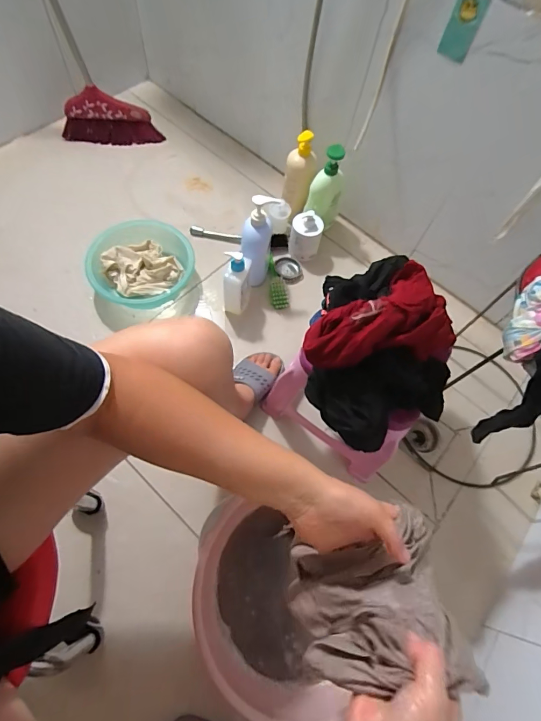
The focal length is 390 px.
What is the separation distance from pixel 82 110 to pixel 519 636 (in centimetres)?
168.8

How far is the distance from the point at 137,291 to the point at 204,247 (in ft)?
0.816

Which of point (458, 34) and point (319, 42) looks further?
point (319, 42)

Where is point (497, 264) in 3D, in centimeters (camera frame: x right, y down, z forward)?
(60.4, -25.9, 101.6)

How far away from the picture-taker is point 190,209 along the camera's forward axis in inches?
46.78

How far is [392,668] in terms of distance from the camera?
34.1 cm

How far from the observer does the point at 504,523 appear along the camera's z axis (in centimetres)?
90.7

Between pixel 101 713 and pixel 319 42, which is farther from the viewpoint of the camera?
pixel 319 42

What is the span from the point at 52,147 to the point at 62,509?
1239 millimetres

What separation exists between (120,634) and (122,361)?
659 millimetres

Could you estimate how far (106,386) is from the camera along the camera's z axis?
34.7cm

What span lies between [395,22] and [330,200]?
0.401 m

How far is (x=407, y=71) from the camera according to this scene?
79.4 centimetres

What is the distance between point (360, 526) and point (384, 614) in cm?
7.1

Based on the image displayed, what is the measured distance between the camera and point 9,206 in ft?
3.883

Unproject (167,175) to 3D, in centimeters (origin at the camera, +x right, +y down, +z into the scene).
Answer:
(-33.9, -61.4, 126.4)

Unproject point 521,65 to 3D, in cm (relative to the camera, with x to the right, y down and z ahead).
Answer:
(46.0, -54.2, 67.5)

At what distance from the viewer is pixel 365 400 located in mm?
548

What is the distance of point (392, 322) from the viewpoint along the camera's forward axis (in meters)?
0.523

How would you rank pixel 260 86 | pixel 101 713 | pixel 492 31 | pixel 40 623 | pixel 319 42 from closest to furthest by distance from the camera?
pixel 40 623
pixel 492 31
pixel 101 713
pixel 319 42
pixel 260 86

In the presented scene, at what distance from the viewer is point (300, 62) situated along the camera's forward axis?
104.2cm

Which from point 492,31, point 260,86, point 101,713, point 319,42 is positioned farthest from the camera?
point 260,86
